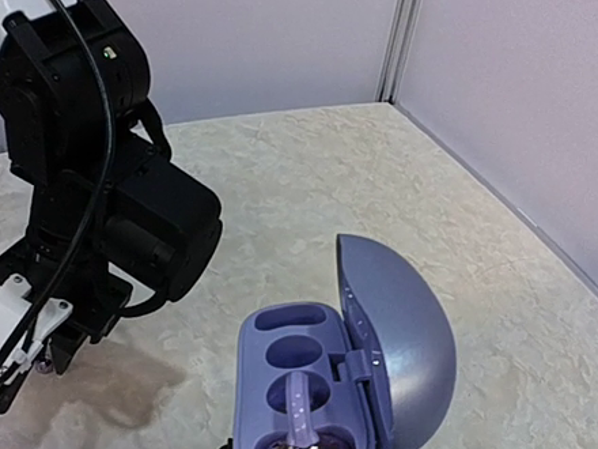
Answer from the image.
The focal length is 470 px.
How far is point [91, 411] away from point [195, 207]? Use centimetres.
Approx. 22.1cm.
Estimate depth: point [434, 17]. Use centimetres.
Approx. 73.9cm.
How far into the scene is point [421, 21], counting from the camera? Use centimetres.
Approx. 76.7cm.
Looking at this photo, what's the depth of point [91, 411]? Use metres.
Approx. 0.335m.
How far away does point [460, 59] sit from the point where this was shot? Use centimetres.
Approx. 71.1cm.
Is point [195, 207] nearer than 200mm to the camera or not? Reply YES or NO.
NO.
